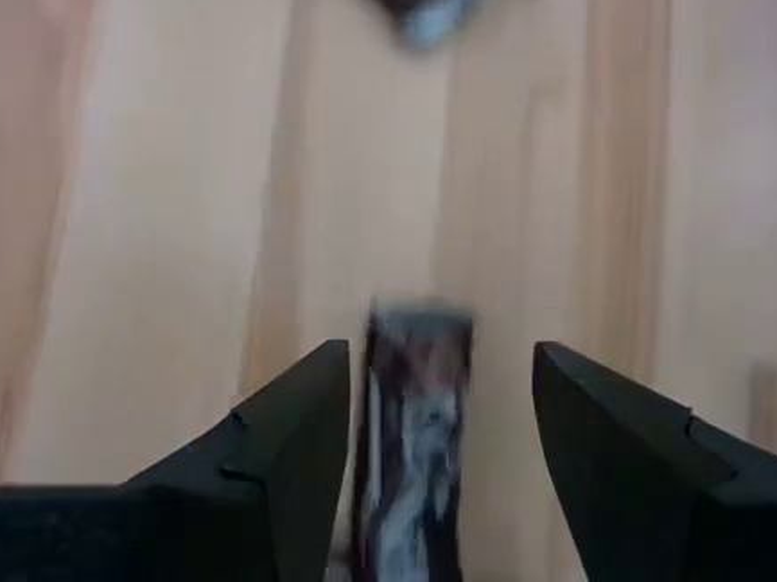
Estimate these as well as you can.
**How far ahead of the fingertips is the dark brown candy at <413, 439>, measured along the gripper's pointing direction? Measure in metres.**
0.019

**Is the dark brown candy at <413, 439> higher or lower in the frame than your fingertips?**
lower

